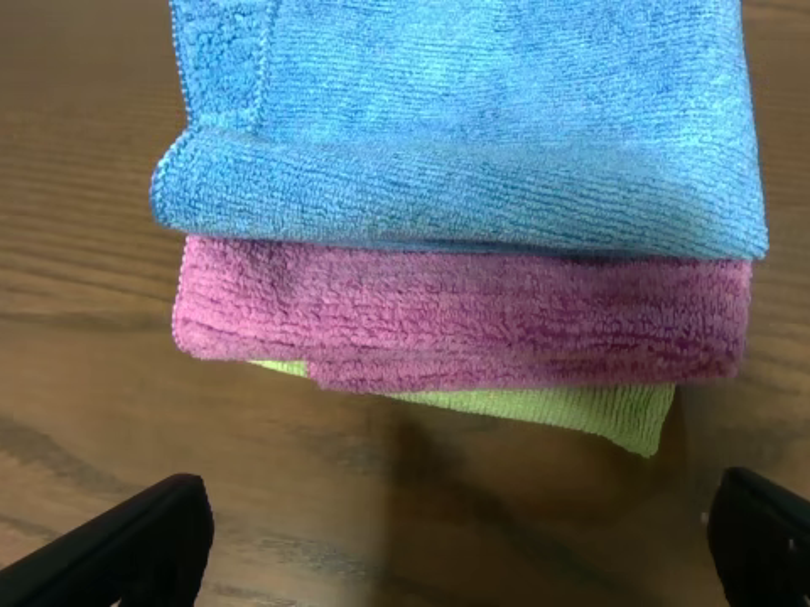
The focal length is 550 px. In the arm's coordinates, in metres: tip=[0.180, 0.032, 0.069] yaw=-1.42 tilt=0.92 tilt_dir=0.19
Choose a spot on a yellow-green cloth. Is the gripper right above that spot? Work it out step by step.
Yellow-green cloth: pixel (620, 413)
Where the gripper would land: (459, 533)
Error right in the image ≈ 0.047 m
Error up in the image ≈ 0.031 m
Image right, in the arm's axes = (cos(yaw), sin(yaw)) = (cos(-1.42), sin(-1.42)) = (0.150, -0.989)
Image up, in the arm's axes = (-sin(yaw), cos(yaw)) = (0.989, 0.150)
Move = error right · image right + error up · image up = 0.047 · (0.150, -0.989) + 0.031 · (0.989, 0.150) = (0.038, -0.042) m
Target = tip + move = (0.180, 0.032) + (0.038, -0.042) = (0.218, -0.010) m
Length of the move = √(0.038² + (-0.042)²) = 0.057 m
Lined up (within 0.02 m)? 0.057 ≥ 0.02, so no
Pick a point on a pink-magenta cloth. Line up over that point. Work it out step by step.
Pink-magenta cloth: pixel (399, 321)
Where the gripper would land: (459, 533)
Error right in the image ≈ -0.015 m
Error up in the image ≈ 0.048 m
Image right, in the arm's axes = (cos(yaw), sin(yaw)) = (cos(-1.42), sin(-1.42)) = (0.150, -0.989)
Image up, in the arm's axes = (-sin(yaw), cos(yaw)) = (0.989, 0.150)
Move = error right · image right + error up · image up = -0.015 · (0.150, -0.989) + 0.048 · (0.989, 0.150) = (0.045, 0.022) m
Target = tip + move = (0.180, 0.032) + (0.045, 0.022) = (0.225, 0.054) m
Length of the move = √(0.045² + 0.022²) = 0.050 m
Already lined up (within 0.02 m)? 0.050 ≥ 0.02, so no
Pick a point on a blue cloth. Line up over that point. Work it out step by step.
Blue cloth: pixel (496, 125)
Where the gripper would land: (459, 533)
Error right in the image ≈ 0.012 m
Error up in the image ≈ 0.092 m
Image right, in the arm's axes = (cos(yaw), sin(yaw)) = (cos(-1.42), sin(-1.42)) = (0.150, -0.989)
Image up, in the arm's axes = (-sin(yaw), cos(yaw)) = (0.989, 0.150)
Move = error right · image right + error up · image up = 0.012 · (0.150, -0.989) + 0.092 · (0.989, 0.150) = (0.093, 0.002) m
Target = tip + move = (0.180, 0.032) + (0.093, 0.002) = (0.273, 0.034) m
Length of the move = √(0.093² + 0.002²) = 0.093 m
Already lined up (within 0.02 m)? 0.093 ≥ 0.02, so no
